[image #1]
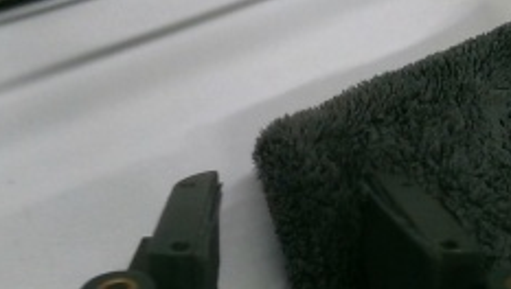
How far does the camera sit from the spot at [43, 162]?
~4.7 in

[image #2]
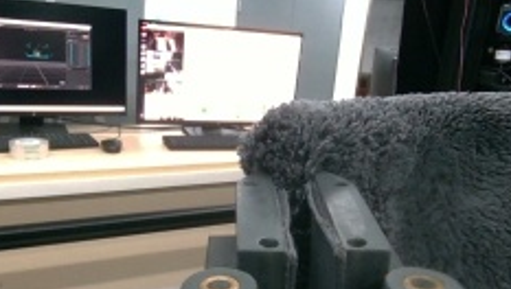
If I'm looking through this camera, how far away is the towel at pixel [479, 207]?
~6.0 in

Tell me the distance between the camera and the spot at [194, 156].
~59.7 in

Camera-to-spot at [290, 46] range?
~72.5 in

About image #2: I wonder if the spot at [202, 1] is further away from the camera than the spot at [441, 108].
yep

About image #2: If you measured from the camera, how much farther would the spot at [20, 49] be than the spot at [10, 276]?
~9.5 in

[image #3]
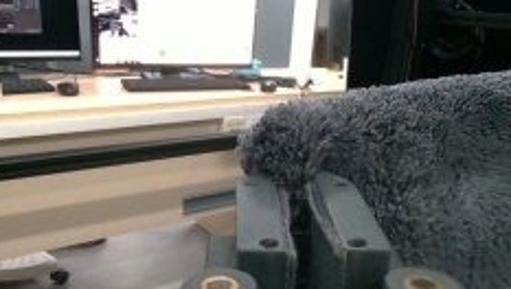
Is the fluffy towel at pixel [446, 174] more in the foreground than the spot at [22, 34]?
yep

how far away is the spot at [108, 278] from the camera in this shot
~68.9 in

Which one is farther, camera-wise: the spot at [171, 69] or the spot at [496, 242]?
the spot at [171, 69]

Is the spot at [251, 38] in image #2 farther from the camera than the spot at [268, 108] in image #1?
yep

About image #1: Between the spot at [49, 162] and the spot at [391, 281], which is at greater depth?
the spot at [49, 162]

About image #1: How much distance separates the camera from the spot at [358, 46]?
~6.3 in

